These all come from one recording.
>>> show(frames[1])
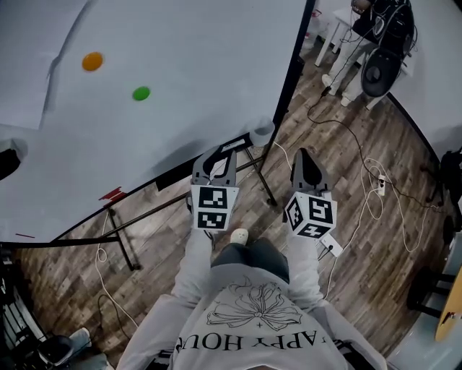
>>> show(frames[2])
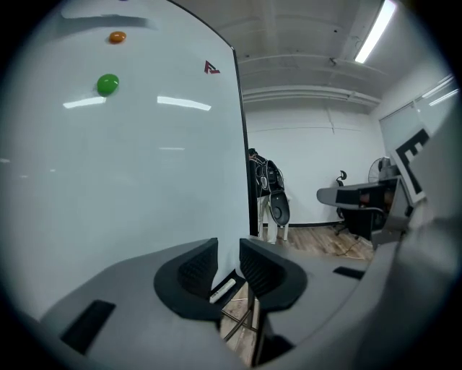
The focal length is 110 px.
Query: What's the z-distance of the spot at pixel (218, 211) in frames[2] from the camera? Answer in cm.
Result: 23.8cm
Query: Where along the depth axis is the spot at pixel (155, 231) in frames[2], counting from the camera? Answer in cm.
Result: 13.1cm
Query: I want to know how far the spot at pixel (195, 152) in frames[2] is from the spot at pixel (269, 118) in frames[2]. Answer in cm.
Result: 280.5cm
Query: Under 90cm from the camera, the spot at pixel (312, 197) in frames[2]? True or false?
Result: False
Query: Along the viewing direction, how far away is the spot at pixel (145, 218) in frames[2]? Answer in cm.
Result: 12.2cm
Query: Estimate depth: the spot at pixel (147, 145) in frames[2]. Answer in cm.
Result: 12.5cm
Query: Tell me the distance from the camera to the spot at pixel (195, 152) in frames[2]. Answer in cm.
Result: 19.2cm
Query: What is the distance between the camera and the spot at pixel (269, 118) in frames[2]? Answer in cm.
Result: 231.9cm
